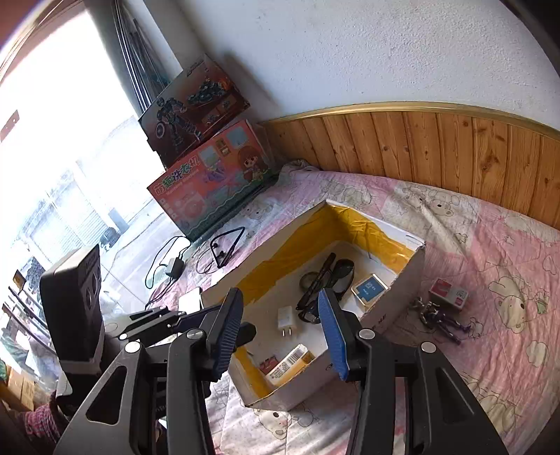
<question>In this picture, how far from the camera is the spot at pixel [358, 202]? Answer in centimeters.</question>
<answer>55.4 cm.</answer>
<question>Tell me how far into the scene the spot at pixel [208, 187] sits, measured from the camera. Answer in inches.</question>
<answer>31.4 in.</answer>
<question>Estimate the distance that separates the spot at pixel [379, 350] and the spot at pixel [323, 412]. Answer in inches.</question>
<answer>10.7 in.</answer>
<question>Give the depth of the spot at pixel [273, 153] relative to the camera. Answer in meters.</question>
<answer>0.875 m.</answer>
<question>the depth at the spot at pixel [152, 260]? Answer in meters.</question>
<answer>0.823 m.</answer>
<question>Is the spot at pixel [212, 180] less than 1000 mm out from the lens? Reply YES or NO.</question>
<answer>YES.</answer>
